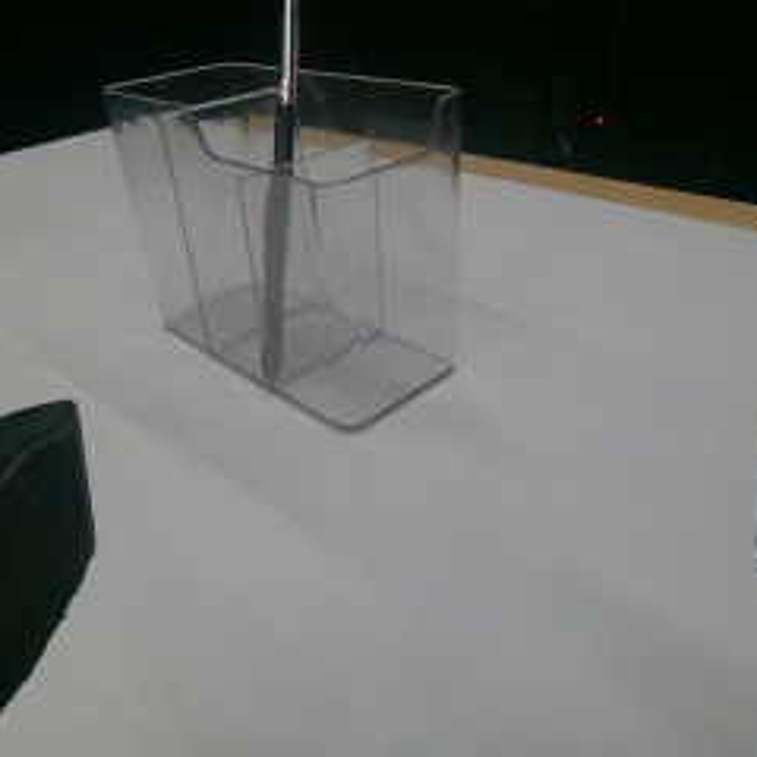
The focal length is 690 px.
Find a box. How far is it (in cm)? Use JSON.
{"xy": [389, 238], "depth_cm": 20.9}
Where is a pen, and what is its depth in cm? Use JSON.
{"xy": [279, 238], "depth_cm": 20.9}
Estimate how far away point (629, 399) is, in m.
0.242
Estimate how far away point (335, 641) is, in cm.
16.5
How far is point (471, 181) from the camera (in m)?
0.454
